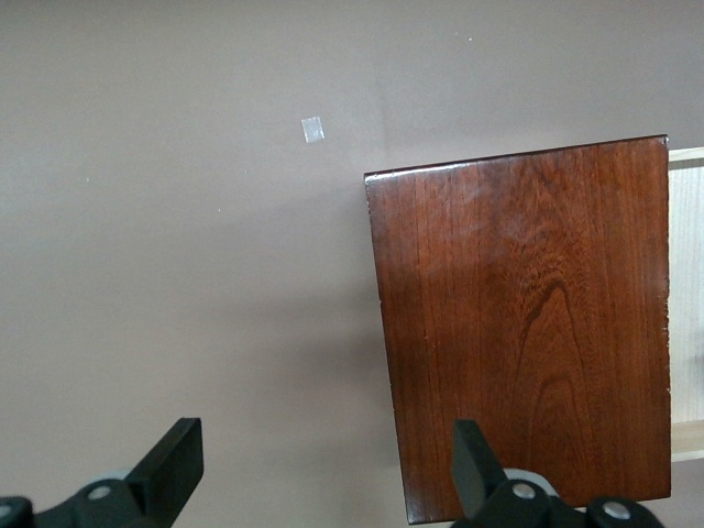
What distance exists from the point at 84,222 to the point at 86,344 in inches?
6.98

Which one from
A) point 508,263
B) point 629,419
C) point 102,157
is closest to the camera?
point 508,263

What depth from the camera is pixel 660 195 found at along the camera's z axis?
1.177 feet

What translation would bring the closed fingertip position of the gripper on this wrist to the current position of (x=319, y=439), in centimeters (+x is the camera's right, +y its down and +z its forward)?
(-4.3, 19.1, 46.6)

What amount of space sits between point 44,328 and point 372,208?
54.3 centimetres

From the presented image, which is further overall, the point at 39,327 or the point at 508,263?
the point at 39,327

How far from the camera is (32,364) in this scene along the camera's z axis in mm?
620

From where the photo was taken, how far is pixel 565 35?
533mm

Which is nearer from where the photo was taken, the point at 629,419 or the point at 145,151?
the point at 629,419

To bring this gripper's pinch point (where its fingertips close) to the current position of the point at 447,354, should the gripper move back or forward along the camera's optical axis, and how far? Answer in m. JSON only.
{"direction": "forward", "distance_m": 0.221}

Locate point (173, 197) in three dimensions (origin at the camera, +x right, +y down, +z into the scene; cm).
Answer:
(-24.7, -9.7, 57.6)

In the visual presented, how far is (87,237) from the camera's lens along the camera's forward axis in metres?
0.59

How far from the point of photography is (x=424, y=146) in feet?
1.83

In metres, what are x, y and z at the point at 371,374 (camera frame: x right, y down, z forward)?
(0.023, 0.152, 0.611)

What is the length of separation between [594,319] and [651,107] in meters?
0.35

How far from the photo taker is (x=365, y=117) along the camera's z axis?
554 mm

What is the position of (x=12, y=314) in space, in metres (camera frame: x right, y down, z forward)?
(-0.493, 0.065, 0.608)

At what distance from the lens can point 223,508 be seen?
65.3 cm

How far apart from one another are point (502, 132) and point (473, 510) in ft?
1.71

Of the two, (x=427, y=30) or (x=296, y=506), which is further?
(x=296, y=506)

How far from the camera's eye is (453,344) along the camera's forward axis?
384 millimetres

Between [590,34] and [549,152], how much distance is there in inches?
11.69

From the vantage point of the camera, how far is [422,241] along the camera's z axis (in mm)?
368

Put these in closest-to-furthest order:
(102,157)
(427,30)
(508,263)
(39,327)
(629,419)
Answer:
(508,263) < (629,419) < (427,30) < (102,157) < (39,327)

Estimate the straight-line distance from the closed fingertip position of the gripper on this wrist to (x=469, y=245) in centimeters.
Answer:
24.5

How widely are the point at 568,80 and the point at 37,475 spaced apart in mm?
949

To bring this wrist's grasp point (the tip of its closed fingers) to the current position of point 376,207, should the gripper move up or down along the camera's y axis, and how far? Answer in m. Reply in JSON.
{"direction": "up", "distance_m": 0.115}
